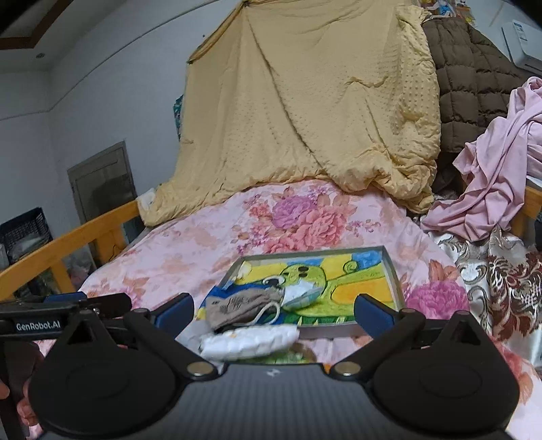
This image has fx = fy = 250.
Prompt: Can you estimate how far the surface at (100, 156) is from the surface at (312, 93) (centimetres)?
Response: About 161.8 centimetres.

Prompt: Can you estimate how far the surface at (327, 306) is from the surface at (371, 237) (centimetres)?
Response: About 26.0 centimetres.

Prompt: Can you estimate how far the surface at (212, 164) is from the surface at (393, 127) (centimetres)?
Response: About 72.3 centimetres.

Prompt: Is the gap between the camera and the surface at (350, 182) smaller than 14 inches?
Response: no

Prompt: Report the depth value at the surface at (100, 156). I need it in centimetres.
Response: Estimated at 152.8 centimetres.

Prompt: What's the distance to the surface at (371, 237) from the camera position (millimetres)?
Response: Around 604 millimetres.

